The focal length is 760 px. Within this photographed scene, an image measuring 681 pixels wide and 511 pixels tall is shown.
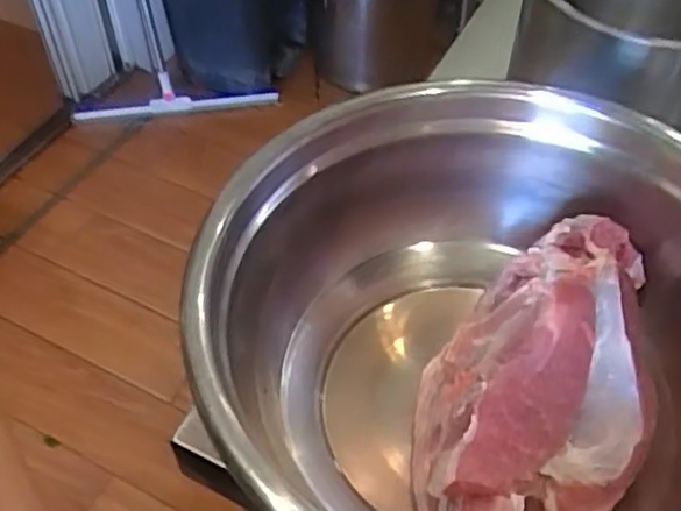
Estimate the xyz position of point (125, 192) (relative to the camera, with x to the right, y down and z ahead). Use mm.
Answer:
(-428, -124, 1506)

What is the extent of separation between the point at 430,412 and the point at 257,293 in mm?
133

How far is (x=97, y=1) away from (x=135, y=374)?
0.756m

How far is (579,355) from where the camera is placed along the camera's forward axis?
0.363 m

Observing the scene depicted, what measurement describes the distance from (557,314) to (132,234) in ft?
3.911

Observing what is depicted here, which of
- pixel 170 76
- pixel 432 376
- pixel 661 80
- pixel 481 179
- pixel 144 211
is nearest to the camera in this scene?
pixel 432 376

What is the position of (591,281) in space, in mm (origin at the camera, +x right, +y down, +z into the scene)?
(125, 13, 379)

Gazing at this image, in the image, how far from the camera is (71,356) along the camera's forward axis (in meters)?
1.297

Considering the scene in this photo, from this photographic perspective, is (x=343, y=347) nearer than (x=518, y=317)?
No

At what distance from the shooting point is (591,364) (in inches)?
14.30

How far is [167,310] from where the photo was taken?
1.355 m

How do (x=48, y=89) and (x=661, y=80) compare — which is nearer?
(x=661, y=80)

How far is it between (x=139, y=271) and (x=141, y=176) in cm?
23.5

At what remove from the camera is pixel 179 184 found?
153.9 centimetres

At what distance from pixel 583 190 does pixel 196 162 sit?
1.213 metres

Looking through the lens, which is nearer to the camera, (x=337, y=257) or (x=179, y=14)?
(x=337, y=257)

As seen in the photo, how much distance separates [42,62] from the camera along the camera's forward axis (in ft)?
5.283

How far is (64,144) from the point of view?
1538mm

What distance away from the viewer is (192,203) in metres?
1.505

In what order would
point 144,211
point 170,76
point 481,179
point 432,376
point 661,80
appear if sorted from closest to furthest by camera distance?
point 432,376 < point 481,179 < point 661,80 < point 144,211 < point 170,76

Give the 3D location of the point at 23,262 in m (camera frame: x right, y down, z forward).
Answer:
(-0.584, 0.013, 1.387)

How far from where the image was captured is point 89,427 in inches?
47.83

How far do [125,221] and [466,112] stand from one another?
113.3 cm
